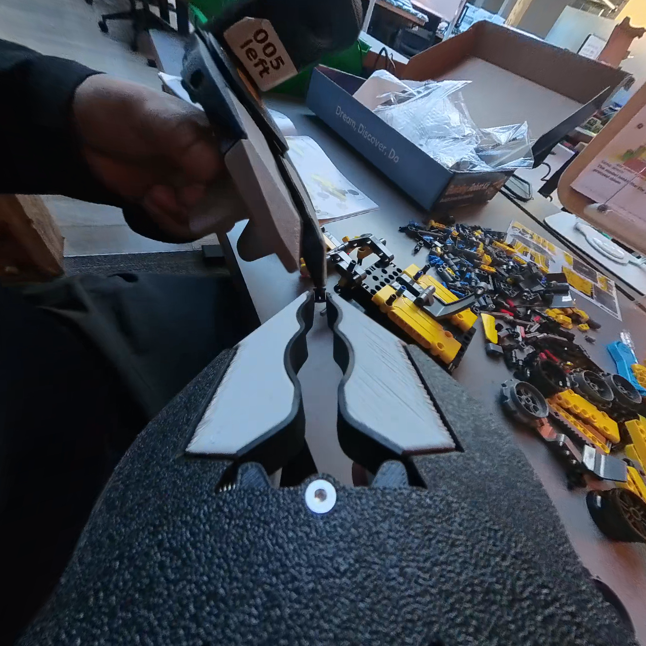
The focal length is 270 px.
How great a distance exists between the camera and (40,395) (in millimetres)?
151

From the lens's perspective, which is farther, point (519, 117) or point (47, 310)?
point (519, 117)

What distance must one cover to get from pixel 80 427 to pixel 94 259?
3.558ft

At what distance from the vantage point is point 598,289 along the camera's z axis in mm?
421

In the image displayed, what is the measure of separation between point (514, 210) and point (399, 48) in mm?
3611

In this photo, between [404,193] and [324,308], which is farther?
[404,193]

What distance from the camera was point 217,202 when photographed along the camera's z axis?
0.486ft

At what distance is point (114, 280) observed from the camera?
0.287m

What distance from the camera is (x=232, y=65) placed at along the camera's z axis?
164mm

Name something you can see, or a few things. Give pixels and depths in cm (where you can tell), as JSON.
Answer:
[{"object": "paper instruction booklet", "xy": [332, 185], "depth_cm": 36.3}, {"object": "tiny grey pin", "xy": [320, 297]}, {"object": "grey table", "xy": [489, 391], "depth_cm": 23.0}, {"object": "dark blue cardboard box", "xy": [384, 153], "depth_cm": 40.4}]

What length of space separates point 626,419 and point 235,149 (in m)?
0.381

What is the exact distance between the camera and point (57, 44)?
190.2cm

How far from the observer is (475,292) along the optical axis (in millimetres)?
189

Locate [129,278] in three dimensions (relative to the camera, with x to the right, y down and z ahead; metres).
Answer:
(-0.215, -0.050, 0.300)

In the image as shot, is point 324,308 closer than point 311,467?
No

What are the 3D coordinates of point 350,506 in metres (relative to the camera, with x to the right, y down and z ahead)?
(0.005, 0.034, 0.050)

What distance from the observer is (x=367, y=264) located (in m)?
0.285

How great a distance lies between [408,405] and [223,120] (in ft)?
0.480
